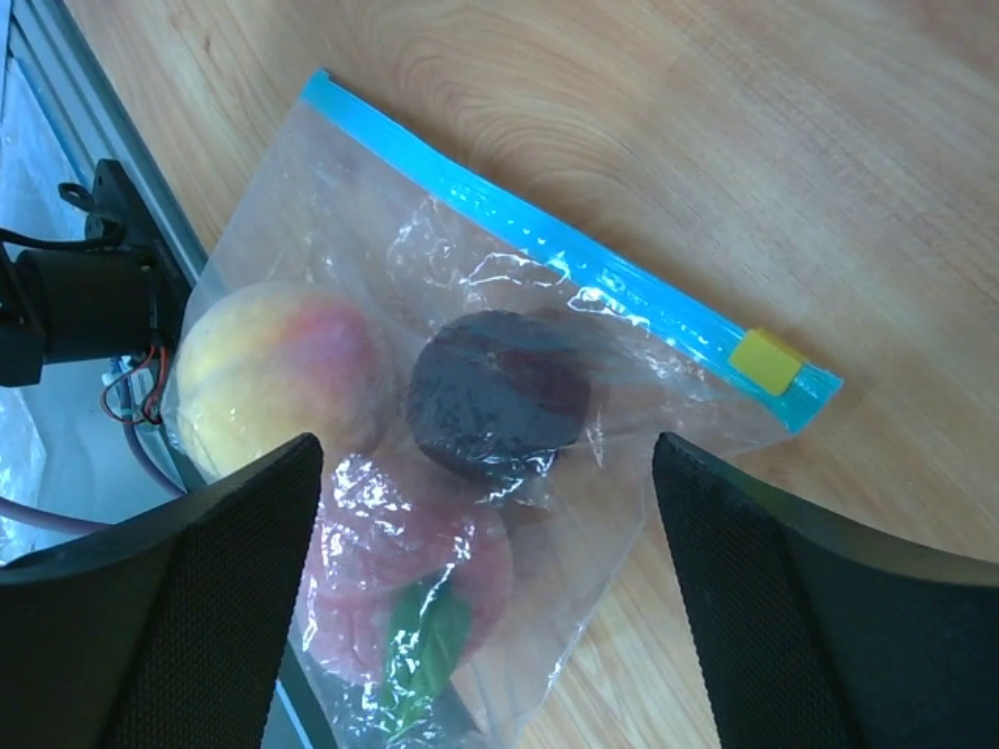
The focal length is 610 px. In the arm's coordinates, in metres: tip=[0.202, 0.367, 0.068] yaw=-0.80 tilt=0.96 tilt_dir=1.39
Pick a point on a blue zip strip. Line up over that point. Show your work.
Blue zip strip: pixel (681, 320)
Where the gripper would land: (587, 422)
Gap right in the picture ≈ 0.028 m
Gap up in the picture ≈ 0.032 m
Picture right, in the arm's axes = (cos(yaw), sin(yaw)) = (cos(-0.80), sin(-0.80)) = (0.697, -0.717)
Picture up, in the arm's axes = (-sin(yaw), cos(yaw)) = (0.717, 0.697)
Move = gap right * picture right + gap up * picture up = 0.028 * (0.697, -0.717) + 0.032 * (0.717, 0.697) = (0.042, 0.002) m
Goal = tip + move = (0.202, 0.367) + (0.042, 0.002) = (0.244, 0.369) m
Length of the move = sqrt(0.042^2 + 0.002^2) = 0.042 m
Lined up already (within 0.02 m)? 0.042 >= 0.02, so no
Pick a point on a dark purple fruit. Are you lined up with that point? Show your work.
Dark purple fruit: pixel (501, 383)
Where the gripper would land: (587, 422)
Gap right in the picture ≈ -0.024 m
Gap up in the picture ≈ 0.012 m
Picture right, in the arm's axes = (cos(yaw), sin(yaw)) = (cos(-0.80), sin(-0.80)) = (0.697, -0.717)
Picture up, in the arm's axes = (-sin(yaw), cos(yaw)) = (0.717, 0.697)
Move = gap right * picture right + gap up * picture up = -0.024 * (0.697, -0.717) + 0.012 * (0.717, 0.697) = (-0.008, 0.026) m
Goal = tip + move = (0.202, 0.367) + (-0.008, 0.026) = (0.194, 0.393) m
Length of the move = sqrt((-0.008)^2 + 0.026^2) = 0.027 m
Lined up (within 0.02 m)? 0.027 >= 0.02, so no
